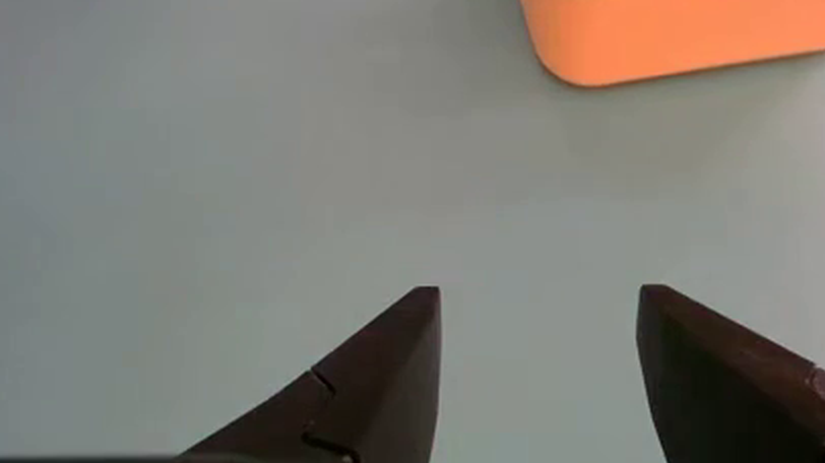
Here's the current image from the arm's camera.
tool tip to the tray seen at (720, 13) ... 25cm
